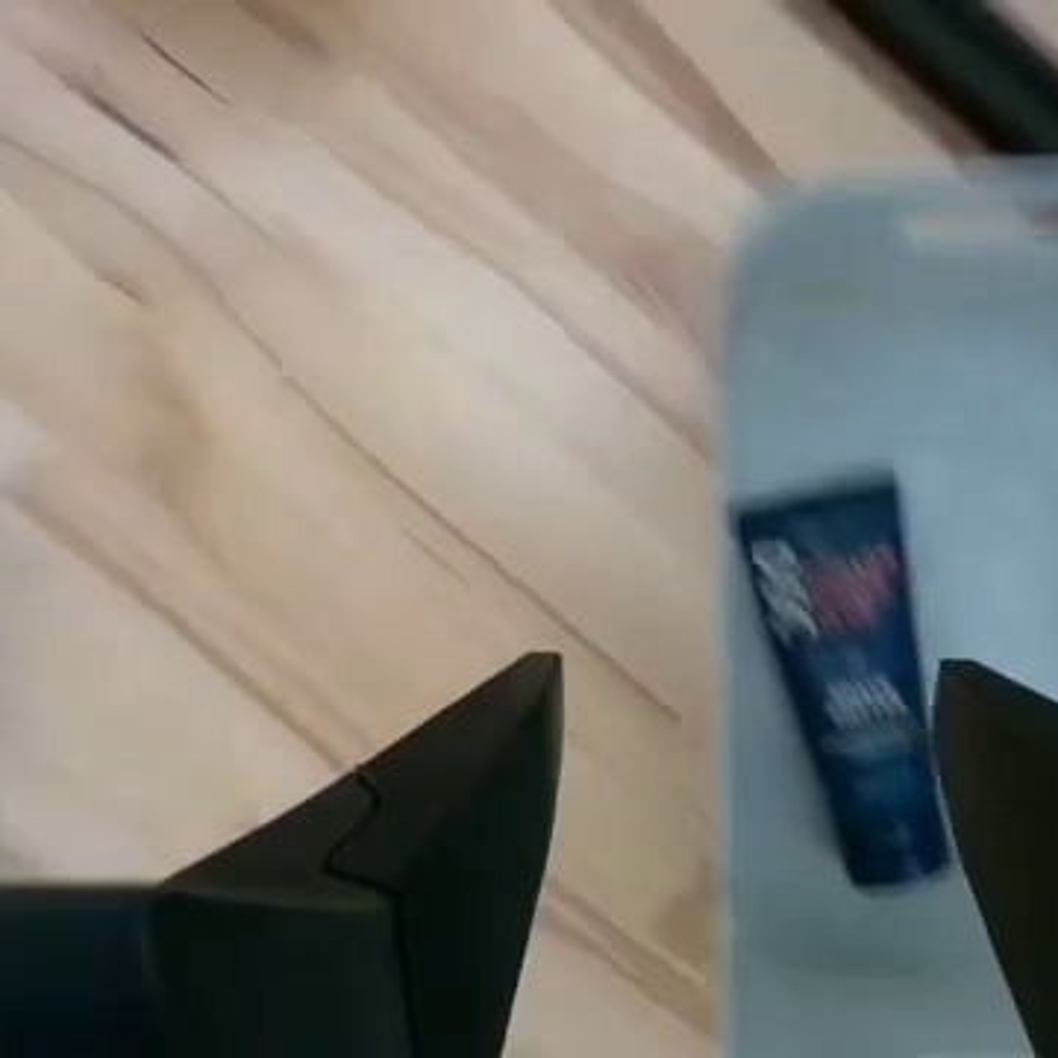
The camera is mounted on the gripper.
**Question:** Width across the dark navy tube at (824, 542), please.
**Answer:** 3.4 cm

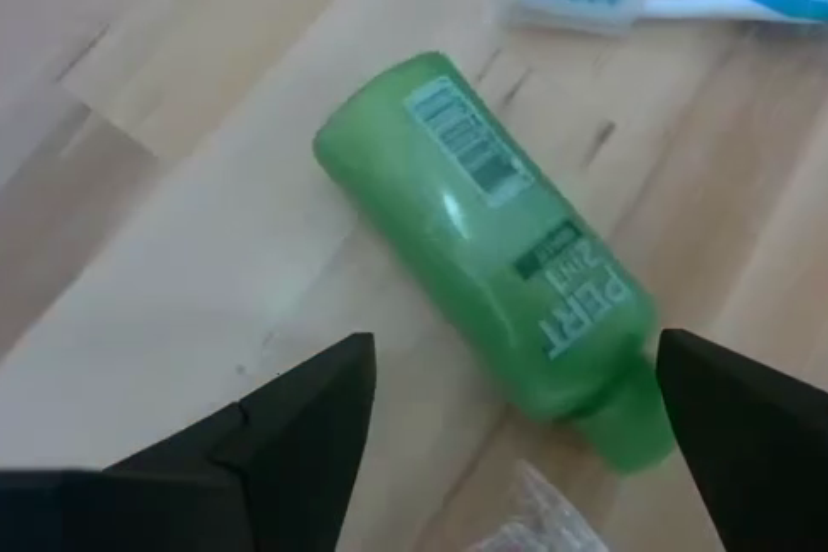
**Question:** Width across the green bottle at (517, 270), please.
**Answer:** 3.3 cm

